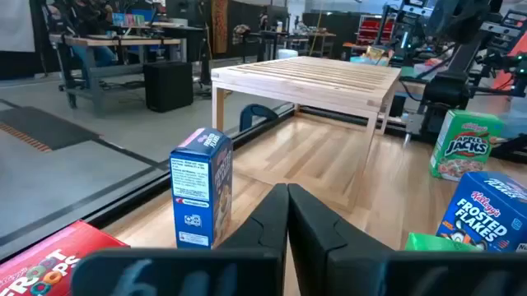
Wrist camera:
1. how much left or right till im lined up with the red box at (35,274)
left 11.1 centimeters
2. Am I supposed to move up or down in my camera frame to point at the red box at (35,274)?
down
